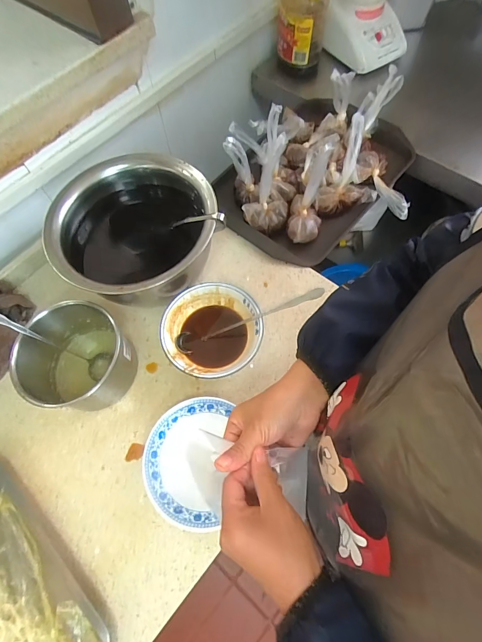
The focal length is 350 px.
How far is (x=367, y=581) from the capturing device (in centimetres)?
25.1

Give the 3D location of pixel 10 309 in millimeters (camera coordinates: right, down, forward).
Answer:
(-417, -22, 623)

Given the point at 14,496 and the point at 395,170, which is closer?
the point at 14,496

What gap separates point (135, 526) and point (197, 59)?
2.849ft

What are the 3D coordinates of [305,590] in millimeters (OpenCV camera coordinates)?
(46, 193, 253)

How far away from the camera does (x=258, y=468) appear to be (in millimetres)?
311

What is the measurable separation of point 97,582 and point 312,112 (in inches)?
38.60

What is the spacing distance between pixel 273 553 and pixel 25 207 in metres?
0.701

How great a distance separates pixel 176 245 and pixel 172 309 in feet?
0.479

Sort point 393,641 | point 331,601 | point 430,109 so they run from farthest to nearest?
point 430,109 > point 331,601 > point 393,641

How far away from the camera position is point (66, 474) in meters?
0.531

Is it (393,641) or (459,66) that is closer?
(393,641)

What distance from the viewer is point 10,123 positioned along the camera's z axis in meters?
0.524

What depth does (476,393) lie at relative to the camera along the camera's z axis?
16.2 centimetres

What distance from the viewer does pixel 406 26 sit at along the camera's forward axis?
80.9 cm

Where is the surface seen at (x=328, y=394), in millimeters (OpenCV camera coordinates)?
(87, 73, 345)

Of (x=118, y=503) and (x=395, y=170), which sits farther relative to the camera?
(x=395, y=170)

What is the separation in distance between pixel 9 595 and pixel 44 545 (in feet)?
0.202

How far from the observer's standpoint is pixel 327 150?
0.553 meters

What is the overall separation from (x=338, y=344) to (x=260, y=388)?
26.3 cm

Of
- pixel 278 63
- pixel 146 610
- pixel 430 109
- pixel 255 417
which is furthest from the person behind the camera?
pixel 430 109

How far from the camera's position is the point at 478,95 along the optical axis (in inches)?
39.40

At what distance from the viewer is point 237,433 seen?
35.1cm
